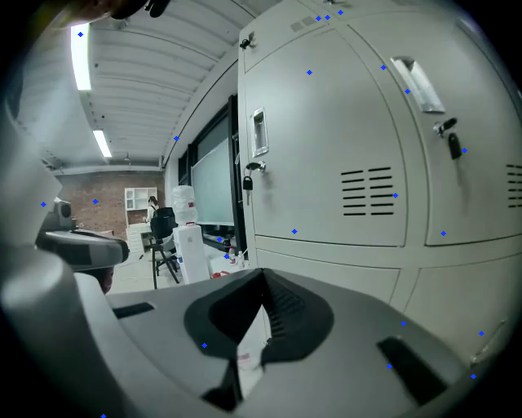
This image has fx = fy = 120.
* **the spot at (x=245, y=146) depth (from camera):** 26.2 cm
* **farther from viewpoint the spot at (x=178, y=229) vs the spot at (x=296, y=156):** The spot at (x=178, y=229)
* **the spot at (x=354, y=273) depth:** 14.3 cm
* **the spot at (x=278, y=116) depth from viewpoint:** 20.0 cm
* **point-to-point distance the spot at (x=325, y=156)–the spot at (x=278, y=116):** 12.3 cm
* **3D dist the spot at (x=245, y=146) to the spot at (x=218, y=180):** 168.2 cm
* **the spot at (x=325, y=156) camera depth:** 15.9 cm
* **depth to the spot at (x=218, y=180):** 179.3 cm
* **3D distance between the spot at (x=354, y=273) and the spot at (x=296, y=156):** 20.2 cm
